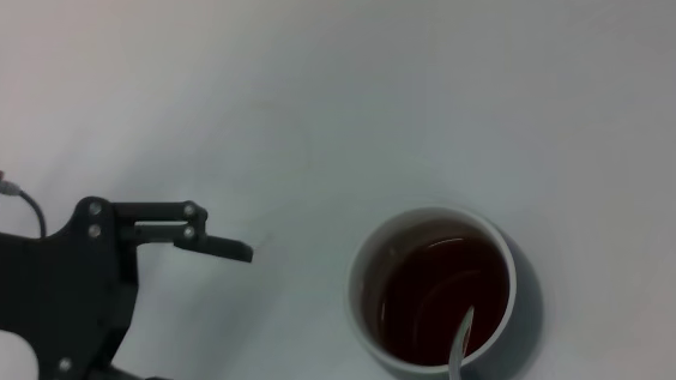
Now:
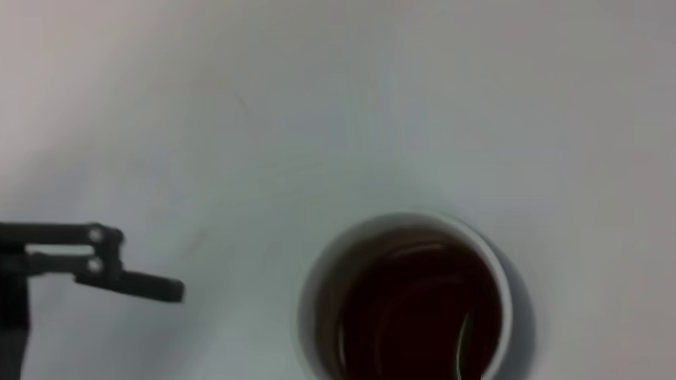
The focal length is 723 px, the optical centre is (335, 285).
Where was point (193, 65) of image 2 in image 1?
[262, 87]
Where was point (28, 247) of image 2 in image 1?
[137, 223]
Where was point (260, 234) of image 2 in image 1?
[315, 227]
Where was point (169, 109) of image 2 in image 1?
[241, 124]
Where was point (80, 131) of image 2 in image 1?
[167, 142]
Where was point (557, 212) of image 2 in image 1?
[567, 209]
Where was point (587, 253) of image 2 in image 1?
[592, 243]
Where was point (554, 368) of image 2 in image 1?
[561, 340]
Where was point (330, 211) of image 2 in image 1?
[374, 208]
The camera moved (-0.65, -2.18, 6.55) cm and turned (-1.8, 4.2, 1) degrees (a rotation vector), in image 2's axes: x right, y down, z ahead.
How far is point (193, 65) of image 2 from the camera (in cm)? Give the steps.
In image 1: (262, 87)
Lens distortion: small
Corrected for the turn = (262, 87) rotated by (1.8, -4.2, -1) degrees = (203, 62)
Parallax in x = 203 − 193 = 10 px
Pixels from centre = 203 − 335 = -132 px
Depth = (focal length × move right − pixels from centre × move ahead) / parallax = (723 × (-0.65) − (-132) × 6.55) / 10 = (-469.95 − (-864.6)) / 10 = 394.65 / 10 = 39.5 cm
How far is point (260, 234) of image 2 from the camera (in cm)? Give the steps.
In image 1: (315, 227)
Lens distortion: small
Corrected for the turn = (315, 227) rotated by (1.8, -4.2, -1) degrees = (260, 205)
Parallax in y = 205 − 234 = -29 px
Pixels from centre = 205 − 285 = -80 px
Depth = (focal length × move down − pixels from centre × move ahead) / parallax = (723 × (-2.18) − (-80) × 6.55) / (-29) = (-1576.14 − (-524)) / (-29) = -1052.14 / (-29) = 36.3 cm
